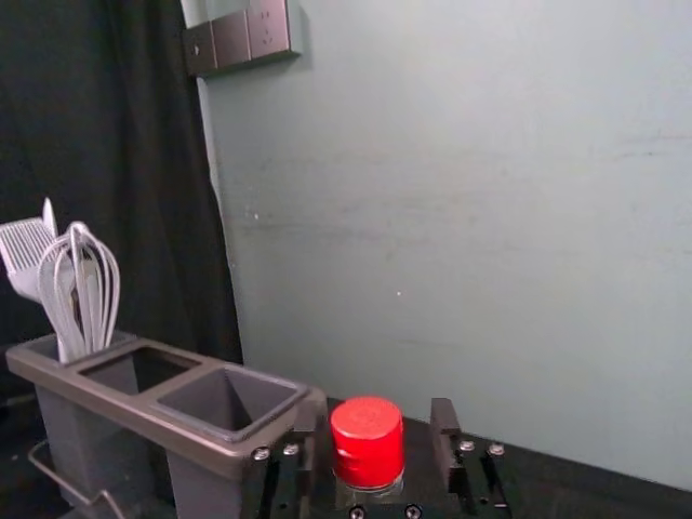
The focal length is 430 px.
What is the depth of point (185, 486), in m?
0.211
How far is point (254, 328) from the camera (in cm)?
98.3
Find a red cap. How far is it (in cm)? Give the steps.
Location: (366, 422)
Edge pixels: (366, 397), (369, 487)
Size in the image = sqrt((369 - 366)^2 + (487 - 397)^2) = 90 px
Real size: about 3.0 cm
Depth = focal length * real size / size in the image = 430 * 3.0 / 90 = 14.3 cm
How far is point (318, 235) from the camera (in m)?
0.837
